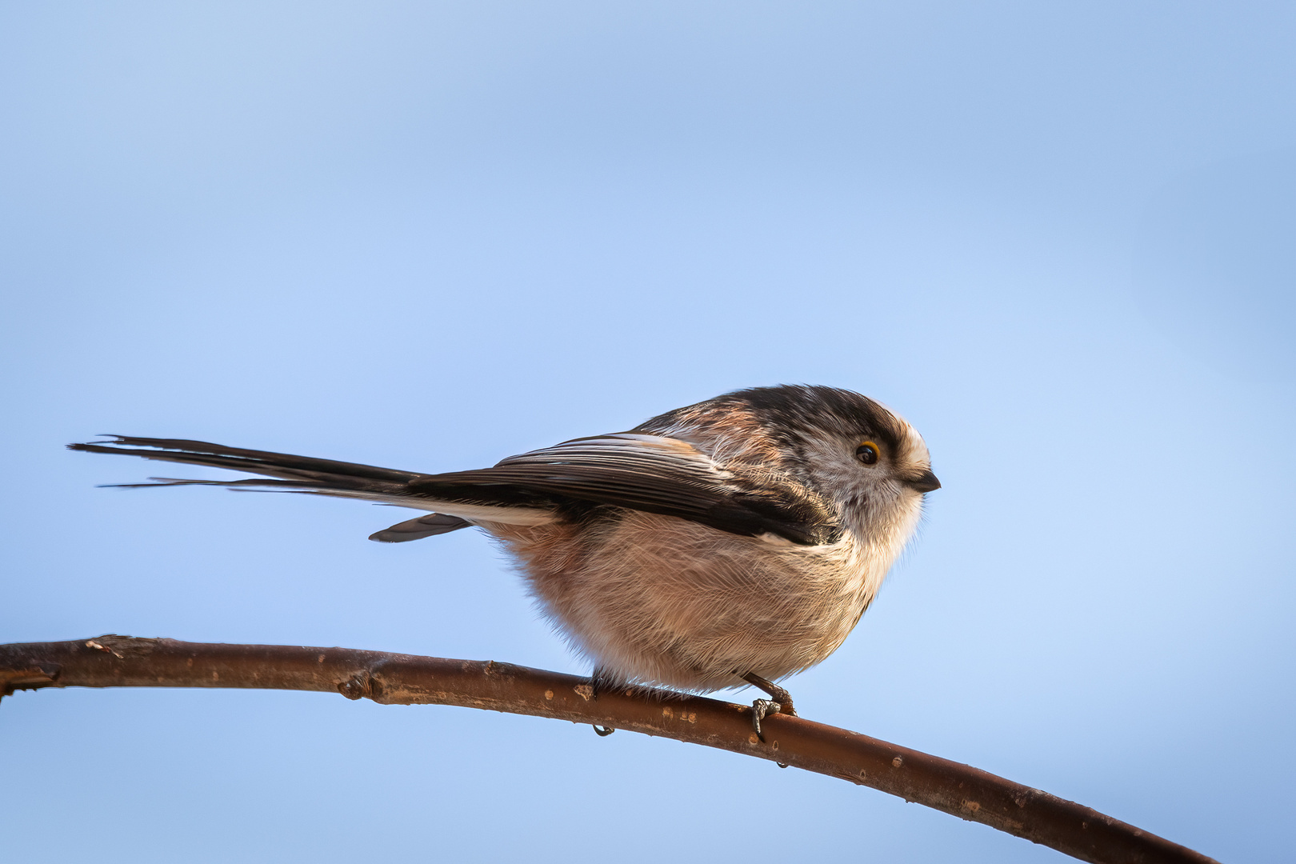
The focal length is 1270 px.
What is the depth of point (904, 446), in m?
0.220
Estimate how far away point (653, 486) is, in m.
0.197
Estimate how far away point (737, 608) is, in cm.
19.4
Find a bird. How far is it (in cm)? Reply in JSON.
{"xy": [664, 527], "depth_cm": 19.8}
